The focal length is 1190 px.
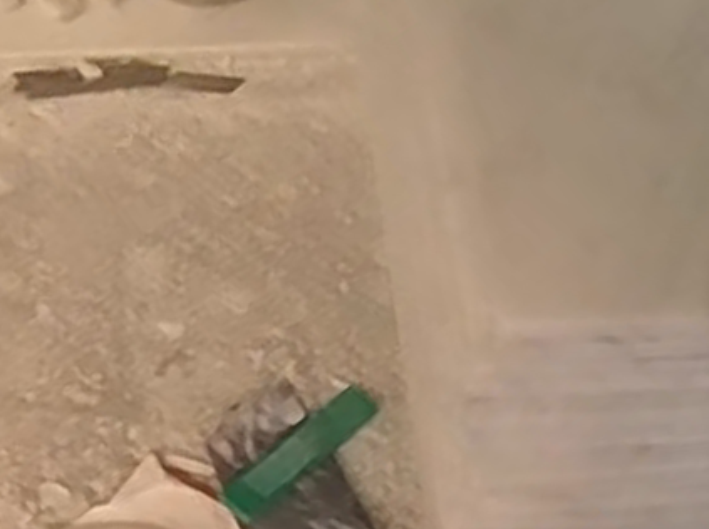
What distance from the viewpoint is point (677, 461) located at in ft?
1.698

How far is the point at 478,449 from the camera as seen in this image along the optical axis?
50.0 centimetres

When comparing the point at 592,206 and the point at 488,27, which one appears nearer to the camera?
the point at 592,206

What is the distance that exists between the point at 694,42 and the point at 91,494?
16.66 inches

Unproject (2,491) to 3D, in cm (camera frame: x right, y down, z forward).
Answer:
(-20.3, 13.2, 69.6)

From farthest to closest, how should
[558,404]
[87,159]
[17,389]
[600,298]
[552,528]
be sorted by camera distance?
[87,159] > [17,389] > [552,528] > [558,404] > [600,298]

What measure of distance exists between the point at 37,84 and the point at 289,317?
262 mm

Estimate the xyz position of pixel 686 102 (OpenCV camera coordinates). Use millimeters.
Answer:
(133, -65, 477)

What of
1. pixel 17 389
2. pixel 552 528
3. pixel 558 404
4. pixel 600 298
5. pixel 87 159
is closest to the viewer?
pixel 600 298

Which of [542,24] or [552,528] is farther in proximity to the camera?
[552,528]

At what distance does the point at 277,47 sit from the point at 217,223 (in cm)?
16.3

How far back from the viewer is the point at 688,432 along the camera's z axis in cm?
50.4

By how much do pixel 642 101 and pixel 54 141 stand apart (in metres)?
0.495

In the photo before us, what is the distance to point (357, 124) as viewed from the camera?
34.07 inches

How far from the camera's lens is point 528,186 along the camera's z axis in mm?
446

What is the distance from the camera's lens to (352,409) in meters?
0.738

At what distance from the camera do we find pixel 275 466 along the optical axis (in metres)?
0.699

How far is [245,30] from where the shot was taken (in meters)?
0.913

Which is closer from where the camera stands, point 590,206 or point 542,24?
point 590,206

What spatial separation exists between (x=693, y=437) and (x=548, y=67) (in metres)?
0.171

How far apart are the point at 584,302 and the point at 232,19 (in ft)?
1.826

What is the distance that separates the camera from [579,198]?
17.46 inches

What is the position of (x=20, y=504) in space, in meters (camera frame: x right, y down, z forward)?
(-0.191, 0.139, 0.691)
